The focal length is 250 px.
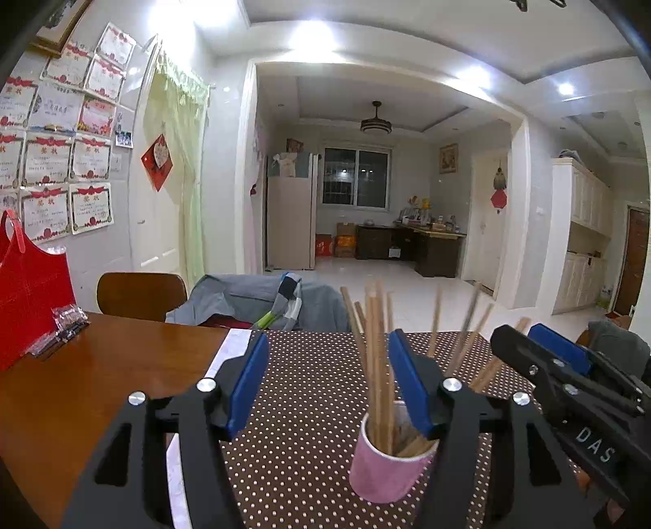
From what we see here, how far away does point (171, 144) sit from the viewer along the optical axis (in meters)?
1.665

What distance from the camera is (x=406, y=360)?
0.311 ft

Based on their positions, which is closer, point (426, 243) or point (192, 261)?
point (192, 261)

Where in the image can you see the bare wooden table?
(81, 383)

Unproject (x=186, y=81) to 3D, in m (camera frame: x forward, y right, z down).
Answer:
(1.545, -1.325, -1.782)

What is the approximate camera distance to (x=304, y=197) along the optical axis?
4017mm

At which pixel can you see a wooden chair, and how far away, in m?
(140, 295), 0.741 m

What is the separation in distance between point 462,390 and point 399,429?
0.191 m

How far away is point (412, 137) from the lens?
4.377 meters

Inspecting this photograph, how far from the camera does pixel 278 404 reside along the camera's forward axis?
35.9cm

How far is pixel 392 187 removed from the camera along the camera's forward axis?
4709 mm

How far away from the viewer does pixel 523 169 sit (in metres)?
2.030

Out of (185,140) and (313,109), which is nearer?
(185,140)

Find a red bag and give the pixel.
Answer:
[29,293]

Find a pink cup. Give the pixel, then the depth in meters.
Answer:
(387,468), 0.171 meters

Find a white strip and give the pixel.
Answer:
(228,354)

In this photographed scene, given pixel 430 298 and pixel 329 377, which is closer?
pixel 329 377

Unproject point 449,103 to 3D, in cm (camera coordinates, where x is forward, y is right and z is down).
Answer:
(267.9, 176.7, -242.1)

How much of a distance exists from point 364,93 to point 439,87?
139.3 cm

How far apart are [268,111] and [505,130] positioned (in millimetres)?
3572

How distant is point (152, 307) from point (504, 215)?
142.40 inches

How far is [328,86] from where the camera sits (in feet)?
9.567
